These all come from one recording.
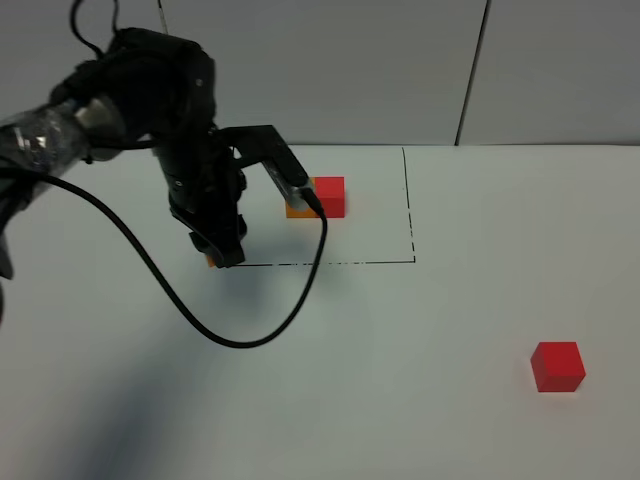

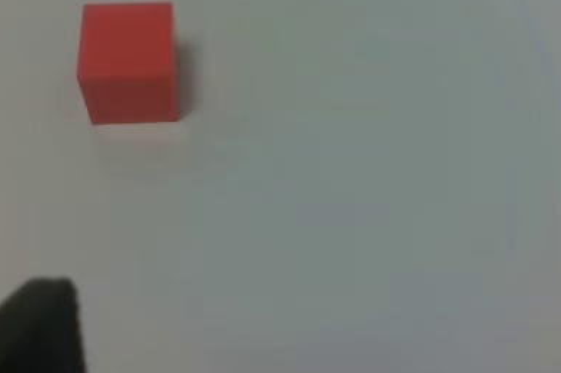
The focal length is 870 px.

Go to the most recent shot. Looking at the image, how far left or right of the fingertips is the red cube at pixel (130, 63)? Left by 7.5 centimeters
